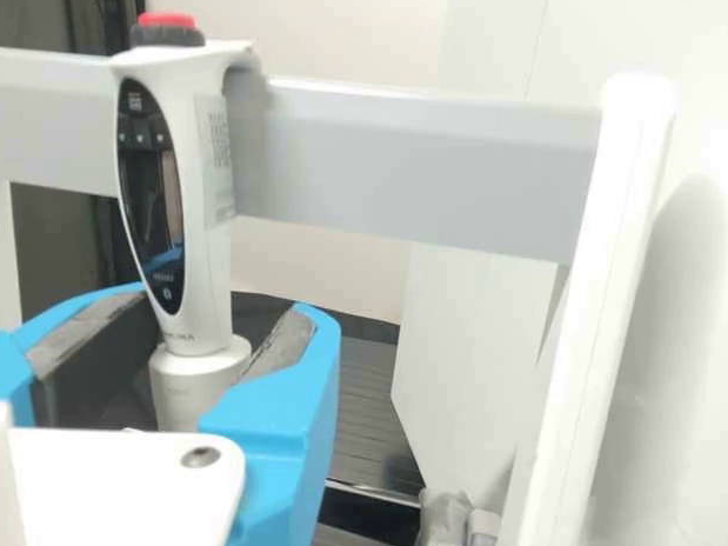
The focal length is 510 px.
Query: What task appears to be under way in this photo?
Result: A gripper appears to be grasping a handheld device at a rack, either to remove it or to put it back.
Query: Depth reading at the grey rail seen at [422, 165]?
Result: It's 17.9 centimetres away.
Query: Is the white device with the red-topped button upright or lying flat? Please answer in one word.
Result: Upright
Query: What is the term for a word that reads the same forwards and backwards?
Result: A palindrome
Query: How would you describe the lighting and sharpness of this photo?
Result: The photo is brightly lit but somewhat soft, with fine details blurred.
